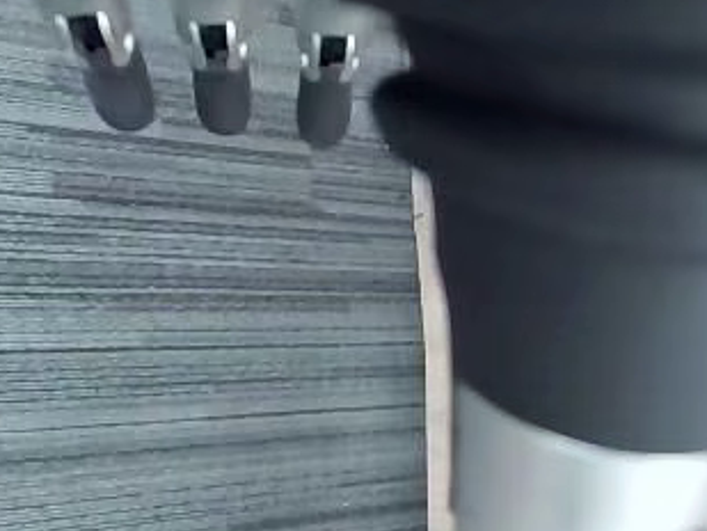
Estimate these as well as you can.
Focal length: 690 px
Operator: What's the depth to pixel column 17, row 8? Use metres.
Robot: Approx. 0.589 m
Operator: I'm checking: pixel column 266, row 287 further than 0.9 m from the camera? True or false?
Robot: False
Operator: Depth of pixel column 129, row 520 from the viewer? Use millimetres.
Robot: Approx. 558 mm
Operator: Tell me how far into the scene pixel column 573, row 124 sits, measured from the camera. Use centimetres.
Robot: Approx. 4.6 cm
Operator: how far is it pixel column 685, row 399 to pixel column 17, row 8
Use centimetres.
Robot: Approx. 66.0 cm
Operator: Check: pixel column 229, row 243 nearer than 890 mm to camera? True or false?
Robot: True
